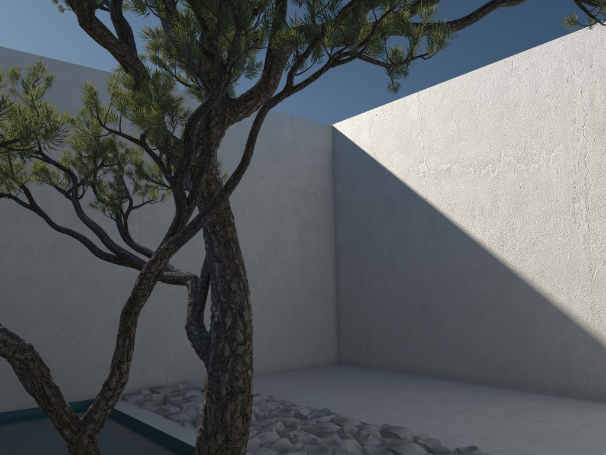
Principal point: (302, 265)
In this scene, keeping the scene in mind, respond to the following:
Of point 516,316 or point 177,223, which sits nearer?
point 177,223

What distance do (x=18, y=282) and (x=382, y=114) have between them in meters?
3.76

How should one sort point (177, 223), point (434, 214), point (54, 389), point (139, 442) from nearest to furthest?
point (177, 223), point (54, 389), point (139, 442), point (434, 214)

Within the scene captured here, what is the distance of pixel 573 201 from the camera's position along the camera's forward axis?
156 inches

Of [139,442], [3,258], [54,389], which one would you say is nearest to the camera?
[54,389]

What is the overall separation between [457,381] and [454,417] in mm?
1324

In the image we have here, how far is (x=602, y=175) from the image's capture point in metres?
3.80

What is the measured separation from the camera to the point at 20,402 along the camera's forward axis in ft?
13.0

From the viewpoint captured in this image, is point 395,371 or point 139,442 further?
point 395,371

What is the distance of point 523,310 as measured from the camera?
4.26m

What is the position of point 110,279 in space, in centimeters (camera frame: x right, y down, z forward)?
(-162, 12, 442)

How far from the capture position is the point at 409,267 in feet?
17.0

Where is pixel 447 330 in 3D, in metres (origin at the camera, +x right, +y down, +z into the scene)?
(1.33, 0.60, 4.82)

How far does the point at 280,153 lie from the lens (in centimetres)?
561

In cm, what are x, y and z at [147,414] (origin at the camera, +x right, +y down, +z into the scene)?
(-110, 105, 370)

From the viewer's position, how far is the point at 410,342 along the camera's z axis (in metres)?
5.16

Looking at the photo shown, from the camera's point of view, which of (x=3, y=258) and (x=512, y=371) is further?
(x=512, y=371)

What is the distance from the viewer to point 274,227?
18.1 ft

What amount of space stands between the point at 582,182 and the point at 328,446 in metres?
2.75

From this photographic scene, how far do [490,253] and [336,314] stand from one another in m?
2.05

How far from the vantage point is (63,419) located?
1.38 m

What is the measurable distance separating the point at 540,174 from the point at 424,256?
130 centimetres

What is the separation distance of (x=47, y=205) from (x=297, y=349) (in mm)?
2822
